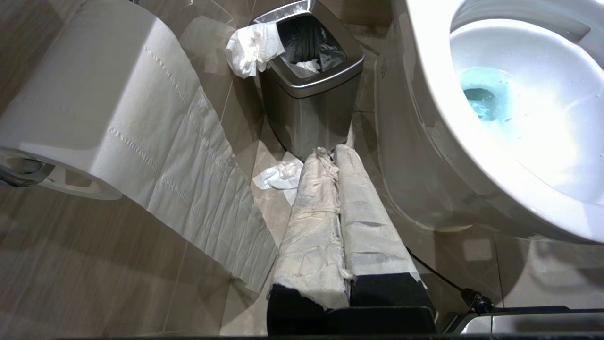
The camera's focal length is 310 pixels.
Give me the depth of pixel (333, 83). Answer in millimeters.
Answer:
approx. 605 mm
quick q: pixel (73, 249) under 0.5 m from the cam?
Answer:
yes
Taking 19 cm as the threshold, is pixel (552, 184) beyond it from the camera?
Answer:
yes
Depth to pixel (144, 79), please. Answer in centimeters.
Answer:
approx. 17.1 cm
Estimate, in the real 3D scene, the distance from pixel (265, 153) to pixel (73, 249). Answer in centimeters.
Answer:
approx. 62.9 cm
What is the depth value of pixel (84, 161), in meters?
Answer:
approx. 0.141 m
